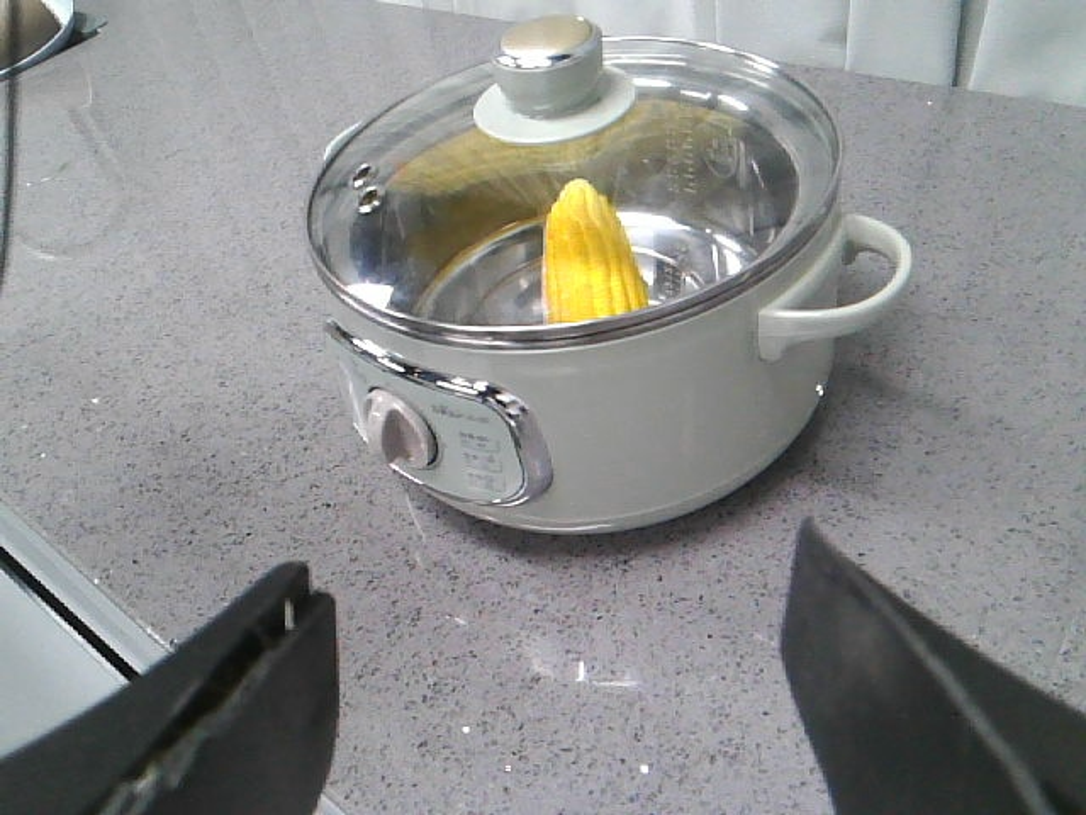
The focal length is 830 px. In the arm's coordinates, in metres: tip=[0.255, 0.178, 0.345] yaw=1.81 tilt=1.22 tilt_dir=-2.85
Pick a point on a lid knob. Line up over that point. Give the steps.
Lid knob: pixel (548, 63)
Going straight down, the gripper lands: below the image
Offset right in the image ~ -0.001 m
Offset up in the image ~ 0.265 m
Image right, in the arm's axes = (cos(yaw), sin(yaw)) = (cos(1.81), sin(1.81)) = (-0.237, 0.972)
Image up, in the arm's axes = (-sin(yaw), cos(yaw)) = (-0.972, -0.237)
Move = offset right * image right + offset up * image up = -0.001 * (-0.237, 0.972) + 0.265 * (-0.972, -0.237) = (-0.257, -0.064) m
Target = tip + move = (0.255, 0.178) + (-0.257, -0.064) = (-0.002, 0.114) m
Distance to move = sqrt((-0.257)**2 + (-0.064)**2) = 0.265 m
Lined up already (within 0.02 m)? 0.265 >= 0.02, so no
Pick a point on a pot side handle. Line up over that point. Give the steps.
Pot side handle: pixel (786, 326)
Going straight down, the gripper lands: below the image
Offset right in the image ~ 0.073 m
Offset up in the image ~ 0.183 m
Image right, in the arm's axes = (cos(yaw), sin(yaw)) = (cos(1.81), sin(1.81)) = (-0.237, 0.972)
Image up, in the arm's axes = (-sin(yaw), cos(yaw)) = (-0.972, -0.237)
Move = offset right * image right + offset up * image up = 0.073 * (-0.237, 0.972) + 0.183 * (-0.972, -0.237) = (-0.195, 0.028) m
Target = tip + move = (0.255, 0.178) + (-0.195, 0.028) = (0.060, 0.206) m
Distance to move = sqrt((-0.195)**2 + 0.028**2) = 0.197 m
Lined up already (within 0.02 m)? 0.197 >= 0.02, so no
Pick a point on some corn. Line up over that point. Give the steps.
Corn: pixel (594, 281)
Going straight down, the gripper lands: below the image
Offset right in the image ~ 0.004 m
Offset up in the image ~ 0.261 m
Image right, in the arm's axes = (cos(yaw), sin(yaw)) = (cos(1.81), sin(1.81)) = (-0.237, 0.972)
Image up, in the arm's axes = (-sin(yaw), cos(yaw)) = (-0.972, -0.237)
Move = offset right * image right + offset up * image up = 0.004 * (-0.237, 0.972) + 0.261 * (-0.972, -0.237) = (-0.255, -0.058) m
Target = tip + move = (0.255, 0.178) + (-0.255, -0.058) = (0.000, 0.120) m
Distance to move = sqrt((-0.255)**2 + (-0.058)**2) = 0.262 m
Lined up already (within 0.02 m)? 0.262 >= 0.02, so no
